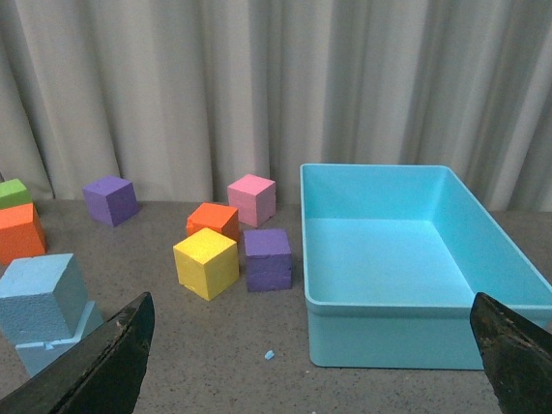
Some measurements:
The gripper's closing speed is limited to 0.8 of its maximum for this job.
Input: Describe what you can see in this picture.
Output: Several colored blocks sit on a speckled grey surface beside an empty turquoise bin, with a grey curtain behind them and dark gripper fingers at the lower edges.
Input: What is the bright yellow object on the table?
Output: It is a yellow cube-shaped block.
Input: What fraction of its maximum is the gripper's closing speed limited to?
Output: The closing speed is limited to 0.8 of its maximum.
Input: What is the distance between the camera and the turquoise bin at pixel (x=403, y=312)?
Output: 34.9 centimeters
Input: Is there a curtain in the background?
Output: Yes, a grey one.
